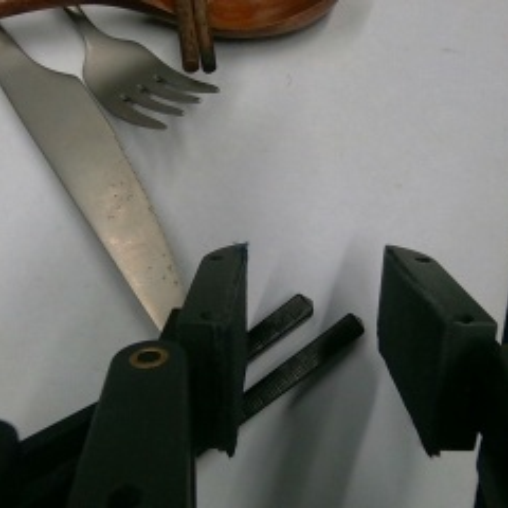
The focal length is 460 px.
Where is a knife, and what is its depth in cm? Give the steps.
Location: (58, 111)
Endpoints: (62, 179), (117, 143)
Apparent span = sqrt((117 - 62)^2 + (179 - 143)^2) = 66 px
Actual span ≈ 1.8 cm
Depth = focal length * actual span / apparent span = 460 * 1.8 / 66 = 12.5 cm
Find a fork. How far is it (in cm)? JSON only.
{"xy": [128, 77], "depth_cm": 14.1}
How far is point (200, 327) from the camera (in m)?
0.07
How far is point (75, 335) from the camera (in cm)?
11.7
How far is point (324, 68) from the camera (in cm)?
14.8
